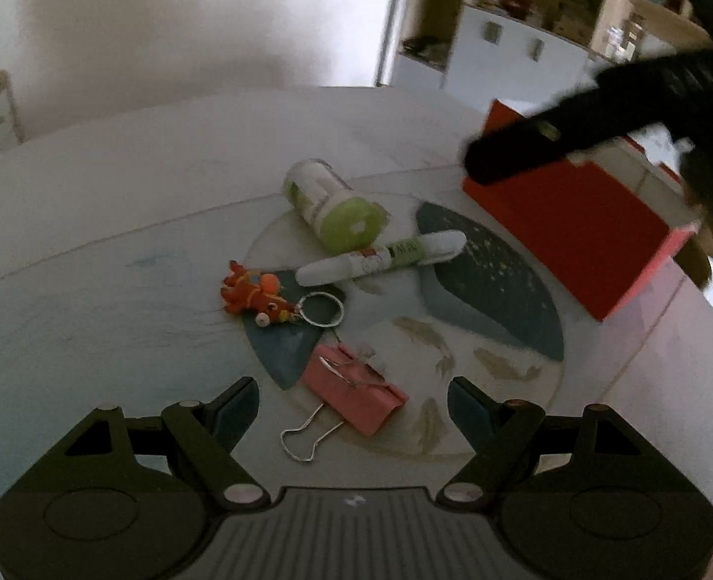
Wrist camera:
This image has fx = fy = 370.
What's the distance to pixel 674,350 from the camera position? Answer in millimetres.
271
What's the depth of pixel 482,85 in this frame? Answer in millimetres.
2076
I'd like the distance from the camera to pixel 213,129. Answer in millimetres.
395
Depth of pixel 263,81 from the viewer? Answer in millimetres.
1069
